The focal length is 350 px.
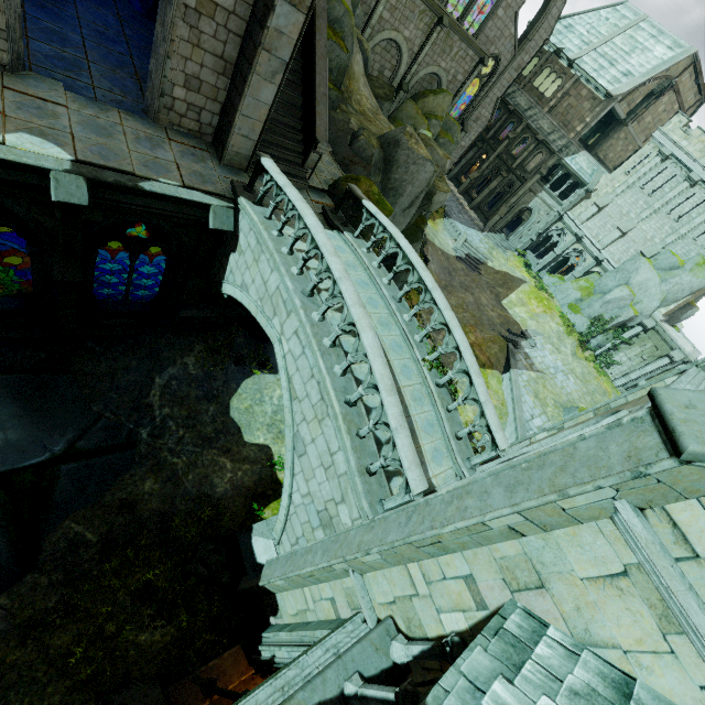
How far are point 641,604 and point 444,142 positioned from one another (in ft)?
110

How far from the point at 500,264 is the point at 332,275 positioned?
1280 inches

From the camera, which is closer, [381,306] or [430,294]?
[430,294]

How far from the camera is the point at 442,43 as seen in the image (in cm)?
2606

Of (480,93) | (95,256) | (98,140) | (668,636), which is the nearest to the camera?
(668,636)

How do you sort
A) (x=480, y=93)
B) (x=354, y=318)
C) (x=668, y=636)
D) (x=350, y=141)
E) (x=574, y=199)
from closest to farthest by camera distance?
(x=668, y=636) < (x=354, y=318) < (x=350, y=141) < (x=480, y=93) < (x=574, y=199)

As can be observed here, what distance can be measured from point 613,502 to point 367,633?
14.0ft

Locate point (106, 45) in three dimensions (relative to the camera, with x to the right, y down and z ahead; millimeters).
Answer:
(-7246, -9029, 10375)

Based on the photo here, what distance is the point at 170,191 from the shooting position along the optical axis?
28.1ft

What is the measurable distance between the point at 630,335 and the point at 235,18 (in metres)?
38.8

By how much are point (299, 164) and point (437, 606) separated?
1252cm

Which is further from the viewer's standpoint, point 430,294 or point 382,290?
point 382,290

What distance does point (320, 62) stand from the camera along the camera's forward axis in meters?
11.2

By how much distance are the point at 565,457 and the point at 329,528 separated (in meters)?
5.41

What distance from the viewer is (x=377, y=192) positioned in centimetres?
1349

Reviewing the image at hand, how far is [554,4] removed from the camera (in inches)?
1064

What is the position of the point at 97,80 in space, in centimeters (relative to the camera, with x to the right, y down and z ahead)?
(-670, -714, 927)

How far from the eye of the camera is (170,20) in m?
8.07

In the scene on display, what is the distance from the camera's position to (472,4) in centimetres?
2480

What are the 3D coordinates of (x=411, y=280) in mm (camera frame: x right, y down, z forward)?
(1603, -1962, 9586)

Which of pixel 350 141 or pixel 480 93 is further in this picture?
pixel 480 93

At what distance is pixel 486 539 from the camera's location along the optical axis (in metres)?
4.42

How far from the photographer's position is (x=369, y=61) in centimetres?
2105
